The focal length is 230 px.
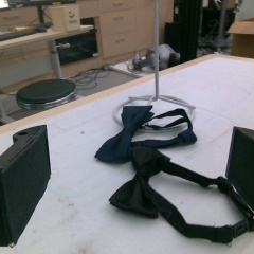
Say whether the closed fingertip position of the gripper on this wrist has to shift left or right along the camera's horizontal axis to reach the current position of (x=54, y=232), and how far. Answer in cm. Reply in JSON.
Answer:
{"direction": "left", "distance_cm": 7.0}

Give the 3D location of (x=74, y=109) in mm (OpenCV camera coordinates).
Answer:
(-100, -33, 431)

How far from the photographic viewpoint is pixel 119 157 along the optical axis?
28.4 cm

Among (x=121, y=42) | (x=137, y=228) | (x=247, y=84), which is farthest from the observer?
(x=121, y=42)

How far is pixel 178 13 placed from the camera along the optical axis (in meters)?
3.329

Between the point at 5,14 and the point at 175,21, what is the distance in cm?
220.1

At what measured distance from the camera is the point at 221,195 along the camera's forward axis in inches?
9.30

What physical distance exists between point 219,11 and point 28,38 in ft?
10.318

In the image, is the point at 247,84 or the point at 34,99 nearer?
the point at 247,84

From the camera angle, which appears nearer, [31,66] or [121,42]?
[31,66]

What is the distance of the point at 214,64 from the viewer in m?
0.632

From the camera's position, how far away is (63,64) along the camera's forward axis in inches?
102.36

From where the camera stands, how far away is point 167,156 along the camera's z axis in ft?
0.968

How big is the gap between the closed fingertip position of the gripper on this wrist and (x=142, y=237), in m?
0.124

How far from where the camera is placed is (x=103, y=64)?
2.982 metres

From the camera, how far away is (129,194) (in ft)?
0.745

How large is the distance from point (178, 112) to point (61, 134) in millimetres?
182

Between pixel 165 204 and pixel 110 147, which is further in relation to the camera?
pixel 110 147

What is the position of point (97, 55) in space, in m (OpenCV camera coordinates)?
(-0.372, -0.905, 2.880)

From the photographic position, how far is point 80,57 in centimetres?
274.5

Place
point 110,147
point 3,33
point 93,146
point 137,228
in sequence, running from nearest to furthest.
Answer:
point 137,228, point 110,147, point 93,146, point 3,33

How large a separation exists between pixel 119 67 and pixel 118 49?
0.371 meters

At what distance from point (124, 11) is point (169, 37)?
72.4 cm

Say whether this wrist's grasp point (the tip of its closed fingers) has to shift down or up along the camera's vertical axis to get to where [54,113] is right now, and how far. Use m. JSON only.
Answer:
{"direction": "up", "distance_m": 0.034}

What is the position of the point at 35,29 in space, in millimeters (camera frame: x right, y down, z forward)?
(-633, -677, 1540)

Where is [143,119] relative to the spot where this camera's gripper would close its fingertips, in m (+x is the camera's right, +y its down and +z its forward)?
(0.019, -0.018, 0.227)

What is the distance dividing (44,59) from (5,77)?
1.202 ft
